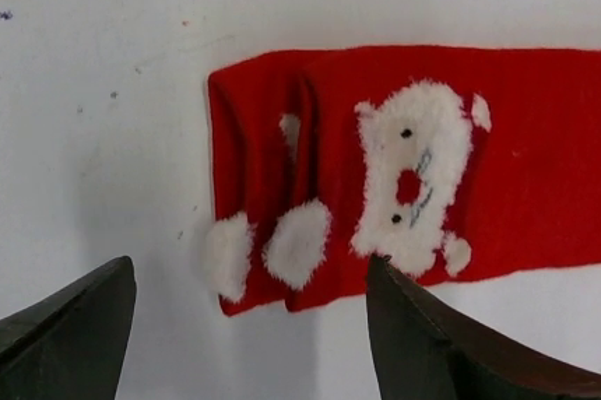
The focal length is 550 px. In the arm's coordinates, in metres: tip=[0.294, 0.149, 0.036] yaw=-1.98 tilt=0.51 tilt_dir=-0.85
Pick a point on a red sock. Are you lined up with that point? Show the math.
Red sock: at (583, 171)
Where the gripper would land: (241, 254)
Offset right in the image: about 0.119 m
Offset up in the image: about 0.012 m
Image right, in the arm's axes = (cos(yaw), sin(yaw)) = (cos(-1.98), sin(-1.98)) = (-0.398, -0.917)
Image up, in the arm's axes = (-sin(yaw), cos(yaw)) = (0.917, -0.398)
Move = offset right * image right + offset up * image up = 0.119 * (-0.398, -0.917) + 0.012 * (0.917, -0.398) = (-0.036, -0.114) m
New position = tip + move = (0.294, 0.149) + (-0.036, -0.114) = (0.258, 0.035) m
Distance to move = sqrt((-0.036)^2 + (-0.114)^2) = 0.120 m
Lined up (within 0.02 m)? 0.120 >= 0.02, so no
